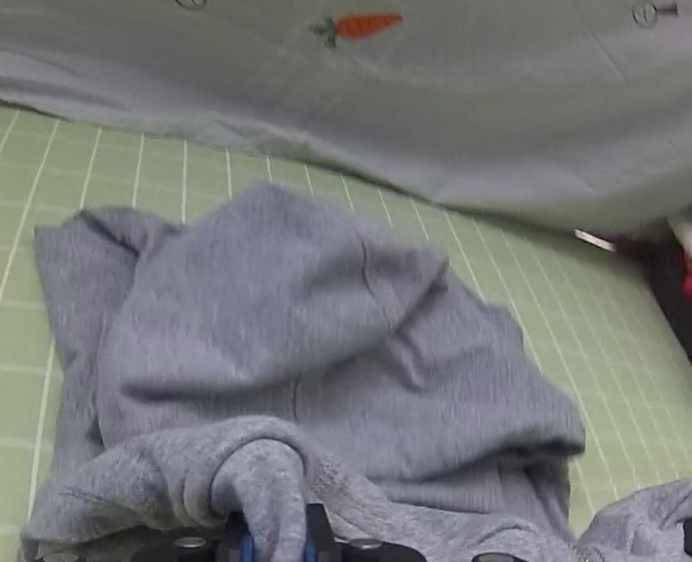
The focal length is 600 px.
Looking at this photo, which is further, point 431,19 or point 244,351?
point 431,19

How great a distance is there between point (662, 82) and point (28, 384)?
0.608 m

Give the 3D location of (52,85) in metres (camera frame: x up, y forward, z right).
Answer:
(0.183, 0.464, -0.252)

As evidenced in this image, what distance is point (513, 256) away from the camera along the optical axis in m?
0.616

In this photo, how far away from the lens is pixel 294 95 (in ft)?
1.729

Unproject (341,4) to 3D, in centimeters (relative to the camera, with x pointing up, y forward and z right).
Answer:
(22.9, 45.4, 0.2)

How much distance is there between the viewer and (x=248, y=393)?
28.1cm

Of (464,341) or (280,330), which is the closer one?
(280,330)

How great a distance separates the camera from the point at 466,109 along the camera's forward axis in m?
0.552

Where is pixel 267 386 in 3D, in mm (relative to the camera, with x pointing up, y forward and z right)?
(-51, 284, -38)

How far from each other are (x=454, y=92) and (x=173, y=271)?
351 millimetres

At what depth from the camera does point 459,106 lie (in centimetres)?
54.9

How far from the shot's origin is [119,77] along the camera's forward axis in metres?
0.492

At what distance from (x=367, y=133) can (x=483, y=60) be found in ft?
0.438

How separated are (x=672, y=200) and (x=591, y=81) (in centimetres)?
21.8

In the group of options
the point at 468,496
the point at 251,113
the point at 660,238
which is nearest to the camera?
the point at 468,496

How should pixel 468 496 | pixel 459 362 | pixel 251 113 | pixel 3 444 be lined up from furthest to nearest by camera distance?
pixel 251 113, pixel 459 362, pixel 468 496, pixel 3 444

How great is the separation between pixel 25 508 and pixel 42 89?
0.382 meters

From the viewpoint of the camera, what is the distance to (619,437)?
18.88 inches

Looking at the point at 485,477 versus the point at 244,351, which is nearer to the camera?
the point at 244,351

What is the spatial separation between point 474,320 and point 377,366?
0.265ft

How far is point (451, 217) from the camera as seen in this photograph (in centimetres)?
61.0

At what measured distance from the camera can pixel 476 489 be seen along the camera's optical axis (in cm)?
33.4
